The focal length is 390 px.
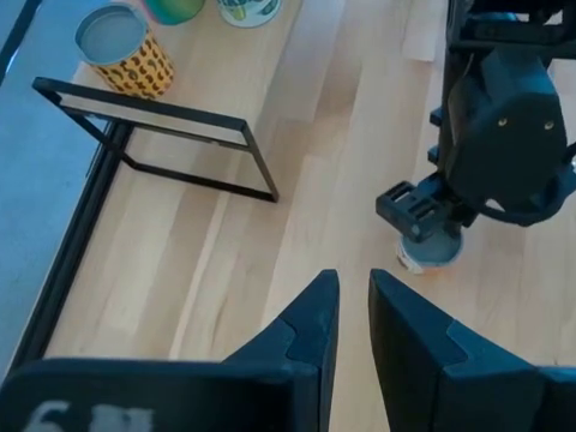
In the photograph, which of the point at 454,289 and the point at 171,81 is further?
the point at 454,289

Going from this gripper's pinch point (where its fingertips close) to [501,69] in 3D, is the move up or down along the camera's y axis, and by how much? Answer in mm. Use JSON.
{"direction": "up", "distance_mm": 103}

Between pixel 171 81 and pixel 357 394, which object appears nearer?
pixel 171 81

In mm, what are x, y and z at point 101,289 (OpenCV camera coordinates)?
(-227, 90, 489)

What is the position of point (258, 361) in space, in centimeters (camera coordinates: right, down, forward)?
(-0.4, 2.2, 5.8)

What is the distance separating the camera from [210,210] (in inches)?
19.72

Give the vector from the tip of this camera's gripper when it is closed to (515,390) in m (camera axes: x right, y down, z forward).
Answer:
(0.006, -0.002, -0.070)

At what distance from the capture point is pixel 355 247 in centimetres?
46.2

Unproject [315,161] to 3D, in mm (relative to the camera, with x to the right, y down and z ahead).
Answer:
(36, -70, 502)

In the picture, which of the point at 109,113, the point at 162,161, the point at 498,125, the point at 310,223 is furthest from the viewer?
the point at 162,161

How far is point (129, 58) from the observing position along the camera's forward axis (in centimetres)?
32.9

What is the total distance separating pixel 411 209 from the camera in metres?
0.314

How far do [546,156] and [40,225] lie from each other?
5.464 feet

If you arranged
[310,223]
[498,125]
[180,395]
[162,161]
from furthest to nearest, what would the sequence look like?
1. [162,161]
2. [310,223]
3. [498,125]
4. [180,395]

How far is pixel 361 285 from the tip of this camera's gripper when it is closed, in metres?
0.352

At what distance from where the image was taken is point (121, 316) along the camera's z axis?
476mm

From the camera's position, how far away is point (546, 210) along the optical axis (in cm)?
26.4

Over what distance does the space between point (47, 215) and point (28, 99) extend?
0.541 meters

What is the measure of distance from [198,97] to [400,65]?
299 millimetres

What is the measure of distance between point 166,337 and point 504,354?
17.92 inches

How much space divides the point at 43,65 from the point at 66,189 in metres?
0.605

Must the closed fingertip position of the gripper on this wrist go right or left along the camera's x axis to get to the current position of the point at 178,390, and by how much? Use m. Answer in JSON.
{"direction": "left", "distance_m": 0.028}

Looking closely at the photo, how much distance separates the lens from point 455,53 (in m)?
0.236

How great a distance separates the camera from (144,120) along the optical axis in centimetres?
35.5

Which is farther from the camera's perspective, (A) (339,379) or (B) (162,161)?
(B) (162,161)

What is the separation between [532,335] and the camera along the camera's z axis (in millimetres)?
407

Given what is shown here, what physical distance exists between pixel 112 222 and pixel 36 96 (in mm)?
1500
